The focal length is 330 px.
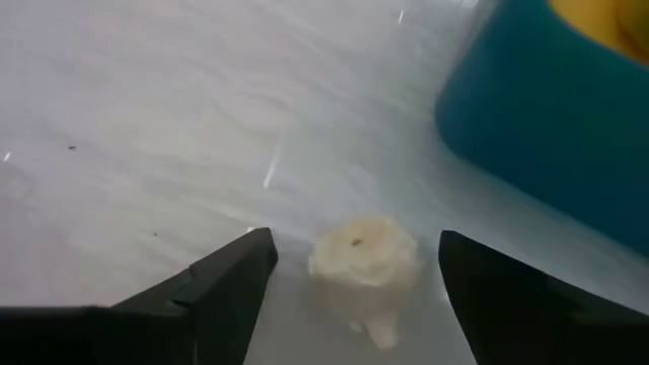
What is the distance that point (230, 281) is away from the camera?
72mm

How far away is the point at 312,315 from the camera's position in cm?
9.9

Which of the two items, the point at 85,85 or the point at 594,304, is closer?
the point at 594,304

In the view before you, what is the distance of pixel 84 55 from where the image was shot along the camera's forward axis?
11.5 centimetres

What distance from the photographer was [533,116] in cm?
8.8

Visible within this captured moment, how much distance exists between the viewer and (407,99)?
0.12 metres

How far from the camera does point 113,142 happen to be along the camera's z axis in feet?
0.35

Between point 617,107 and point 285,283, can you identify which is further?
point 285,283

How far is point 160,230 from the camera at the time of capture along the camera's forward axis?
101mm

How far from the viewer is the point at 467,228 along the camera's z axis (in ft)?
0.37

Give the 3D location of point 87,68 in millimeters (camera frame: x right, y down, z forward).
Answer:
(-83, -40, 113)

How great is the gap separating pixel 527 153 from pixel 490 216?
25 millimetres

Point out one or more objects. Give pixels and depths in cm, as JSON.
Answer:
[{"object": "whitish-beige garlic-like bulb", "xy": [362, 258], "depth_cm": 9.5}]

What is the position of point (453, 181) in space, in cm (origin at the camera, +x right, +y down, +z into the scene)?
(4.5, -0.1, 11.6)

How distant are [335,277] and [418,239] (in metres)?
0.03

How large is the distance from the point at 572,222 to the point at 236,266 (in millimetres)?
117
